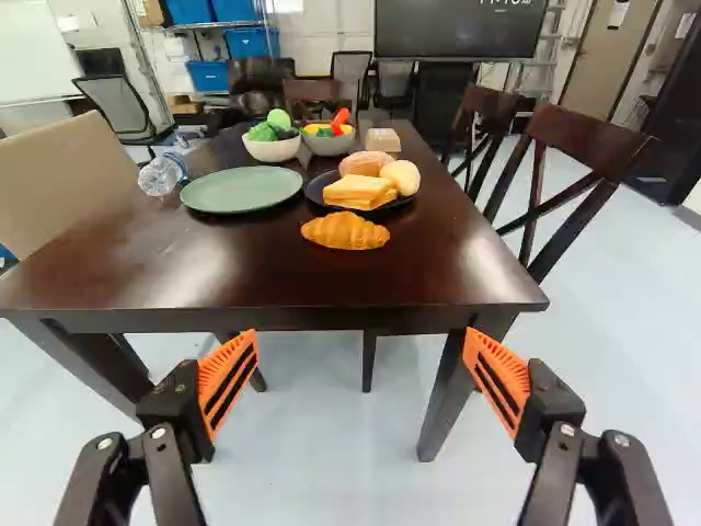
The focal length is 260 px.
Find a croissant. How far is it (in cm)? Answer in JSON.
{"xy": [346, 231], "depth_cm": 39.8}
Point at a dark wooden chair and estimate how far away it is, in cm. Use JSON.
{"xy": [585, 140], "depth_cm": 51.4}
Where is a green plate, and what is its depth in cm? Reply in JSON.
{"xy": [242, 190], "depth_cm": 57.7}
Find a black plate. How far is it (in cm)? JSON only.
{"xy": [314, 187], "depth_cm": 58.0}
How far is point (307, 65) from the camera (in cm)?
323.1
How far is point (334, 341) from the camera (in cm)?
109.0
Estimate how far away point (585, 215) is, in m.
0.503
